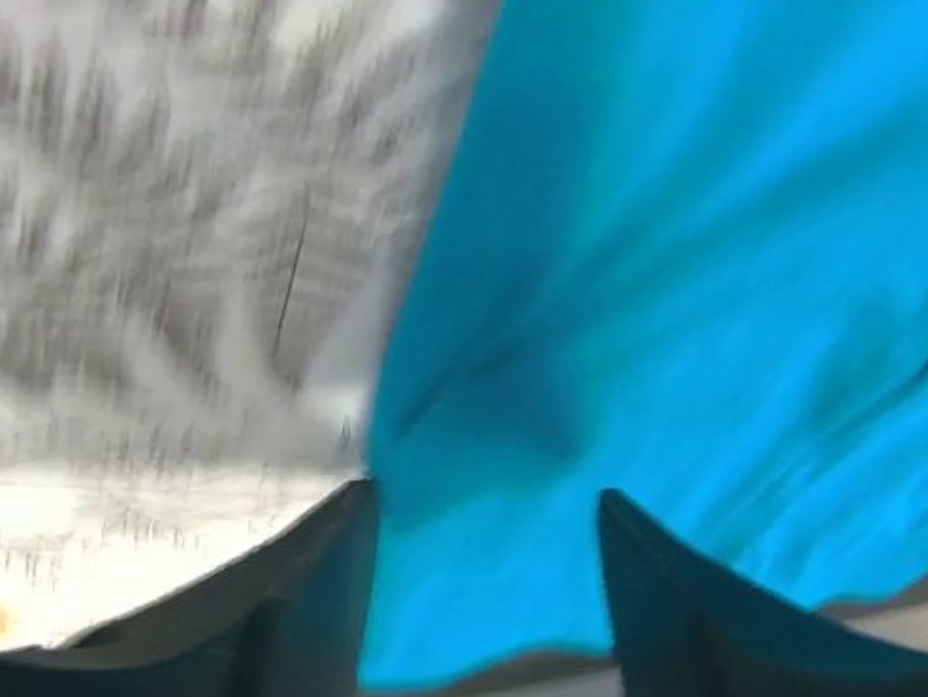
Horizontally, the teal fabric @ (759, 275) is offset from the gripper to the right.
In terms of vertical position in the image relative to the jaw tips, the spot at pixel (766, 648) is further down.
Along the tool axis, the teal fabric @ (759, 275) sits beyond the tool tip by 1.6 centimetres.
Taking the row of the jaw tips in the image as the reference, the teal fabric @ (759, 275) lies above it.
